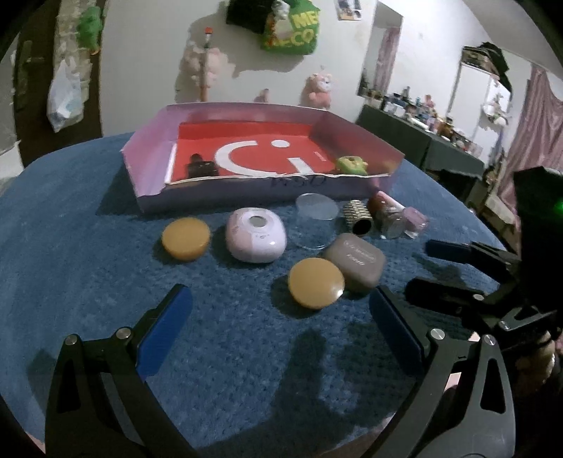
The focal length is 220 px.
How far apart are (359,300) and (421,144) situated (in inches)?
48.95

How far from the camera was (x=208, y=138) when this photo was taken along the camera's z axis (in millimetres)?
345

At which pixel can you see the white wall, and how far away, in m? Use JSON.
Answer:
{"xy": [148, 63], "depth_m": 0.813}

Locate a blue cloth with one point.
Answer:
(88, 268)

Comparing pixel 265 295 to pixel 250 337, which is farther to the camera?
pixel 265 295

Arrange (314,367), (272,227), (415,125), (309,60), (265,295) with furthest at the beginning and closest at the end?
1. (415,125)
2. (309,60)
3. (272,227)
4. (265,295)
5. (314,367)

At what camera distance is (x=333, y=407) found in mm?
88

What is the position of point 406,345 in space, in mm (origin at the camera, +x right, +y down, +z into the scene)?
(51, 48, 66)

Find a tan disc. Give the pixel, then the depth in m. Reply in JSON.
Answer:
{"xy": [185, 239], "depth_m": 0.150}

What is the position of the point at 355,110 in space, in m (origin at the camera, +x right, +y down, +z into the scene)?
(0.580, -0.877, 1.431)

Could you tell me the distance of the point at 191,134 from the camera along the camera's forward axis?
0.331 meters

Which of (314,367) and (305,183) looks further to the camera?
(305,183)

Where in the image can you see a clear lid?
(315, 215)

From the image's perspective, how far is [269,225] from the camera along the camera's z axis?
16.4cm

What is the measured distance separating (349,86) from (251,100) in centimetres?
72.0

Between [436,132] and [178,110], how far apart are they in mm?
1920

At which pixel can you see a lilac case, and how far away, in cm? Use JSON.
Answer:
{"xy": [256, 240], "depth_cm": 15.1}

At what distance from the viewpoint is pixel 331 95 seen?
4.276 feet

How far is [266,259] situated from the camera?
0.156 metres

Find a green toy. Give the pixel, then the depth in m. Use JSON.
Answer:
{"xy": [350, 165], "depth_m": 0.270}

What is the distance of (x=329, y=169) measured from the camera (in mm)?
315

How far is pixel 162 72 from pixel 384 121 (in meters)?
1.446

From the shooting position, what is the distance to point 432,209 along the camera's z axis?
28.8 cm
